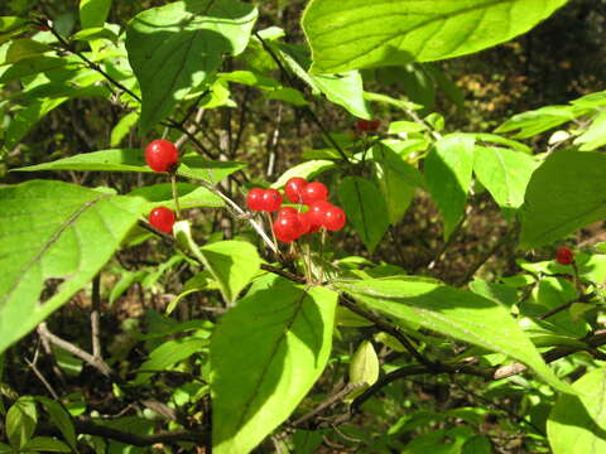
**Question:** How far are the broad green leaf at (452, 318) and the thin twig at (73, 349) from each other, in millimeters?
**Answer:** Just about 208 millimeters.

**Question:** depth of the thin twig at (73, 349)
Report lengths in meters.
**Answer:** Somewhere near 0.288 meters.

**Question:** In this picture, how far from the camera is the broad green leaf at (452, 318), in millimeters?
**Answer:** 128 millimeters from the camera.

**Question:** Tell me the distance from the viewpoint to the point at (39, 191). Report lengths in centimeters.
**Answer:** Somewhere near 12.3 centimeters.

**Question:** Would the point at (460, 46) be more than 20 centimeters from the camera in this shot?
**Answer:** no

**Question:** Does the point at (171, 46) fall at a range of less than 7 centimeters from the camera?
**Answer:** no

